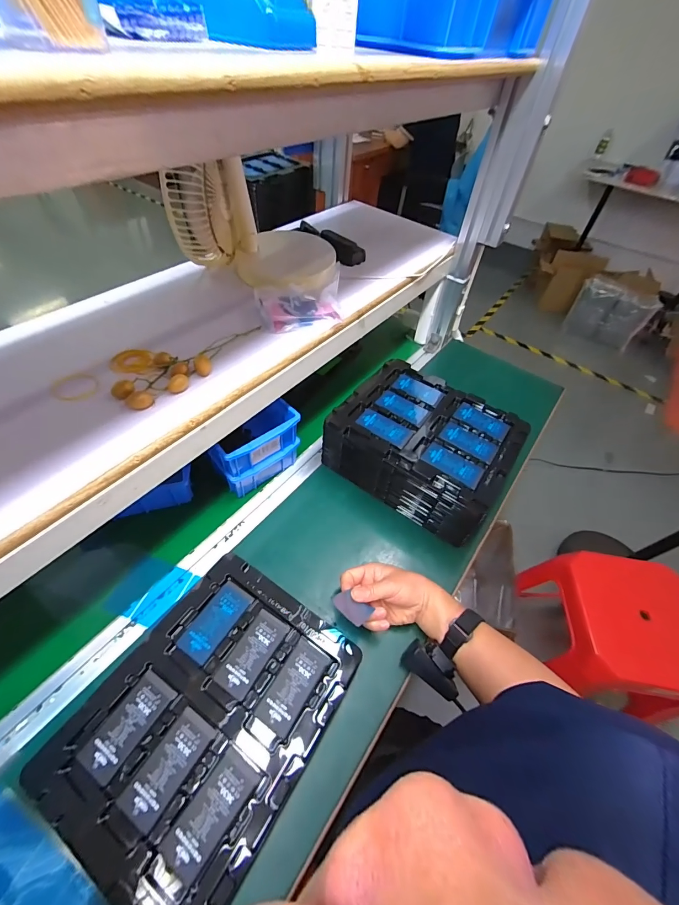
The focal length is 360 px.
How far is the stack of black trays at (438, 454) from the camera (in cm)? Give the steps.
Opposite edges: (334, 408), (493, 505)
Real span ≈ 32.3 cm
Span in pixels = √((493 - 334)² + (505 - 408)²) = 186 px
Depth = focal length · real span / span in pixels = 360 · 32.3 / 186 = 62.5 cm
